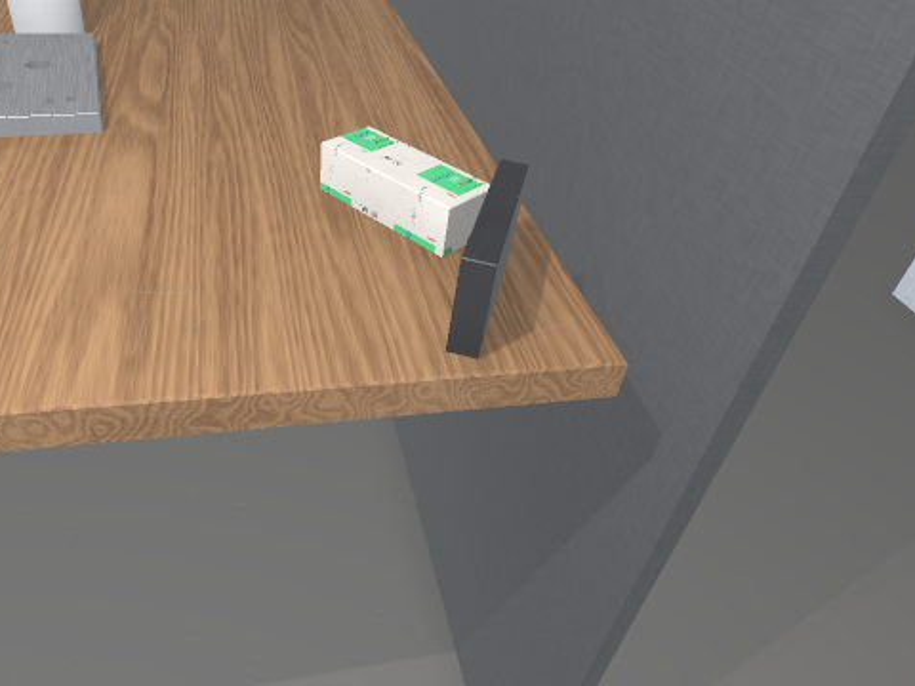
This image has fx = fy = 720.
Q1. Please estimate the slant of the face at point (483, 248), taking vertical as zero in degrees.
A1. 90

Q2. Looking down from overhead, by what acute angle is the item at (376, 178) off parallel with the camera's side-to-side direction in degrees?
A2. 39

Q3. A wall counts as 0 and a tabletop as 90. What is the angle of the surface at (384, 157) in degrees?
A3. 90

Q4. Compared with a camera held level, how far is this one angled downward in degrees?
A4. 39

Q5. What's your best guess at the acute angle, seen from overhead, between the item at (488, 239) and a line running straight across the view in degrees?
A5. 78

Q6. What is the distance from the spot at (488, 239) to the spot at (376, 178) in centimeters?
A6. 14.3

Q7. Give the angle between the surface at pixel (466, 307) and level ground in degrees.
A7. 90

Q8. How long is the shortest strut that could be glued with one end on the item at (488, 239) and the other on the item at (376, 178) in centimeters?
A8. 0.6

